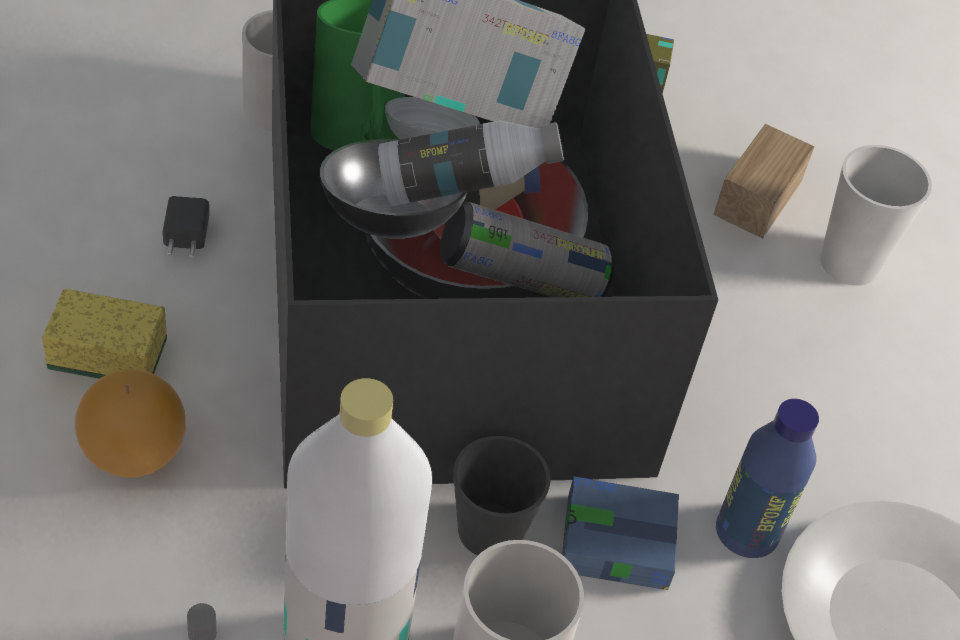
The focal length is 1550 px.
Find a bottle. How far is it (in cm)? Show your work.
Location: (355, 523)
Edges: (287, 507), (427, 511)
Size in pixels = sqrt((427 - 287)**2 + (511 - 507)**2) = 140 px
True size ~ 8.4 cm
Distance from the camera = focal length * true size / size in pixels = 1550 * 8.4 / 140 = 93.0 cm
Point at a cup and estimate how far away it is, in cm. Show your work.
Location: (498, 489)
Edges: (455, 498), (548, 490)
Size in pixels = sqrt((548 - 455)**2 + (498 - 490)**2) = 93 px
True size ~ 7.2 cm
Distance from the camera = focal length * true size / size in pixels = 1550 * 7.2 / 93 = 120.0 cm
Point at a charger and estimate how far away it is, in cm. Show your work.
Location: (185, 223)
Edges: (182, 247), (189, 197)
Size in pixels = sqrt((189 - 182)**2 + (247 - 197)**2) = 50 px
True size ~ 4.6 cm
Distance from the camera = focal length * true size / size in pixels = 1550 * 4.6 / 50 = 142.6 cm
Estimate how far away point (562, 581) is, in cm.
107.8
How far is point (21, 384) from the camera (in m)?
1.247
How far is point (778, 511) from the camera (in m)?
1.166
